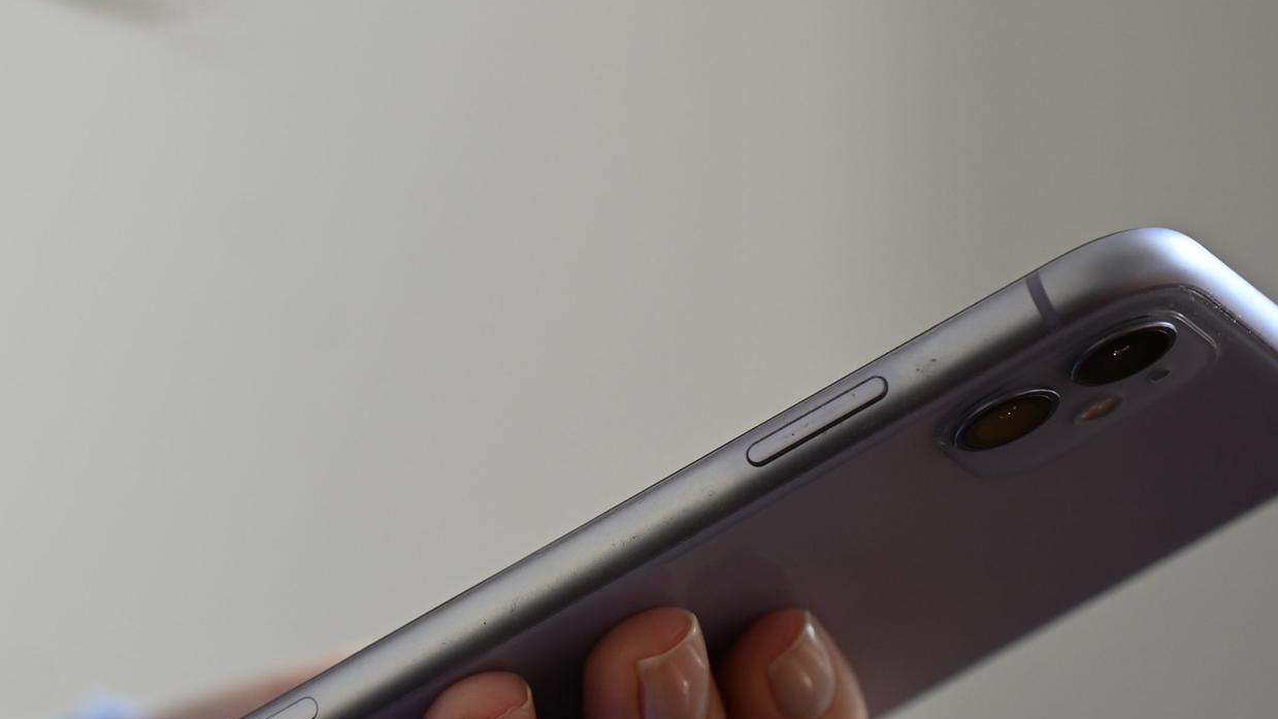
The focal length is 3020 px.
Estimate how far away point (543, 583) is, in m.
0.29
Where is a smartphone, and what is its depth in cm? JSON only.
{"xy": [741, 536], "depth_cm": 29.7}
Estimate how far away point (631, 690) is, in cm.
30.1
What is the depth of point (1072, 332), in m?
0.28
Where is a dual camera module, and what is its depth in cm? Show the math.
Position in the image: (1083, 371)
Opposite edges: (956, 445), (1172, 330)
Apparent size = sqrt((1172 - 956)^2 + (445 - 330)^2) = 245 px
True size ≈ 2.4 cm
Depth = focal length * true size / apparent size = 3020 * 2.4 / 245 = 29.6 cm
